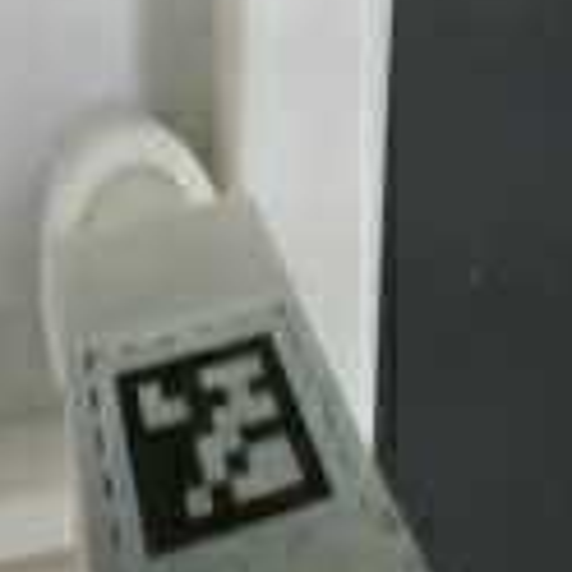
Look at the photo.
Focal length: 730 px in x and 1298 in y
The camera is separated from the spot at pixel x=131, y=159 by 4.6 in.
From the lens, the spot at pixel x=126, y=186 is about 4.6 in away.
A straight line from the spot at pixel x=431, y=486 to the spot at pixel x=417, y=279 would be 1.2 in long.
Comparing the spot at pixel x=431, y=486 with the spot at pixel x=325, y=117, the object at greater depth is the spot at pixel x=431, y=486.
